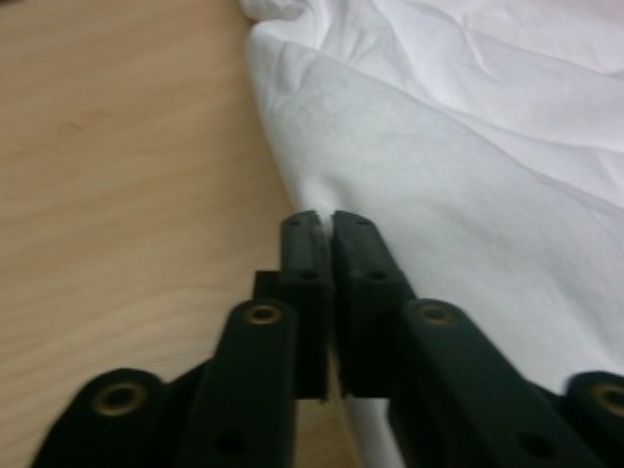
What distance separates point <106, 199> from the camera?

Around 9.0 inches

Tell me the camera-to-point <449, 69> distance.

Around 9.8 inches

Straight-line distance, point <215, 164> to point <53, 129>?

Around 4.7 inches

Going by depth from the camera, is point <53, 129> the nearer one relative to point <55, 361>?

No

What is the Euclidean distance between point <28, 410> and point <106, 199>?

Around 4.4 inches

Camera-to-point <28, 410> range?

Around 6.7 inches

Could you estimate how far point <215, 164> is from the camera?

Around 9.4 inches

